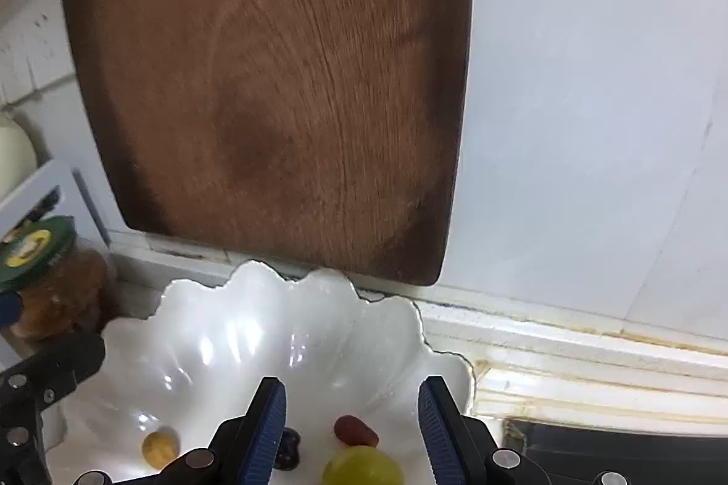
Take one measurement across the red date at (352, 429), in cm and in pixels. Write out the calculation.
True span ≈ 2.8 cm
Opposite edges: (333, 429), (375, 431)
Span in pixels = sqrt((375 - 333)^2 + (431 - 429)^2) = 42 px
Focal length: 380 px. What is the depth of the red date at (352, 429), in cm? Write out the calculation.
Depth = focal length * true span / span in pixels = 380 * 2.8 / 42 = 25.3 cm
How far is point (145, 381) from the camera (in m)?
0.259
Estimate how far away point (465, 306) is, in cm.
28.3
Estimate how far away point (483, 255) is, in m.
0.246
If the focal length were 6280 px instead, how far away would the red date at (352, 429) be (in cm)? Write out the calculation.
Depth = focal length * true span / span in pixels = 6280 * 2.8 / 42 = 418.7 cm
